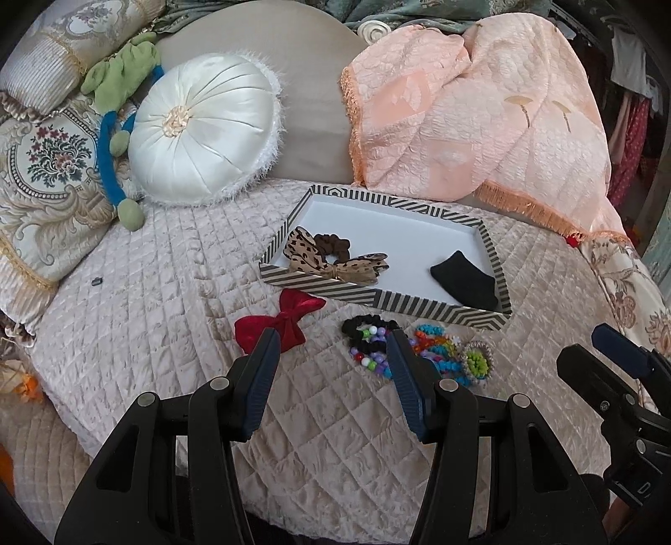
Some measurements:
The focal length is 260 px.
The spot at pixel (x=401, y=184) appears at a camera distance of 53.2 centimeters.
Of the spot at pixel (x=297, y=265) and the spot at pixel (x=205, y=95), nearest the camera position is the spot at pixel (x=297, y=265).
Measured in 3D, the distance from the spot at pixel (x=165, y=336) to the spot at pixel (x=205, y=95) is 45.4 centimeters.
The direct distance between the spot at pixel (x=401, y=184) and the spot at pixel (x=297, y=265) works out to 34.7 centimeters.
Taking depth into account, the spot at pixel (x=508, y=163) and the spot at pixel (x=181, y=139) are 69.1 centimeters apart.
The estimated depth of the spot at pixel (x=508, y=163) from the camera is 43.6 centimeters.
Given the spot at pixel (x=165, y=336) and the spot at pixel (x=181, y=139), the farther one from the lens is the spot at pixel (x=181, y=139).
